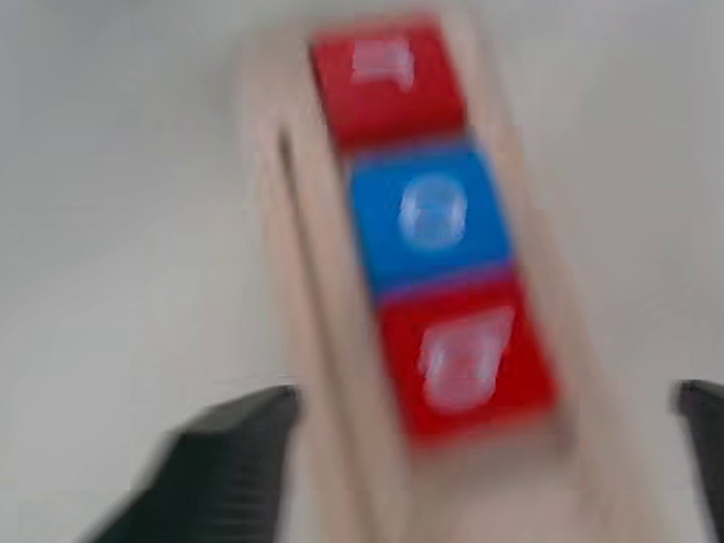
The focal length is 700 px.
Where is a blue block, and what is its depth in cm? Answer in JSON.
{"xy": [429, 225], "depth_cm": 13.4}
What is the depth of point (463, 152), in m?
0.143
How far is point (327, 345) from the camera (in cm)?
13.6
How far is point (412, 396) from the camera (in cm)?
12.1
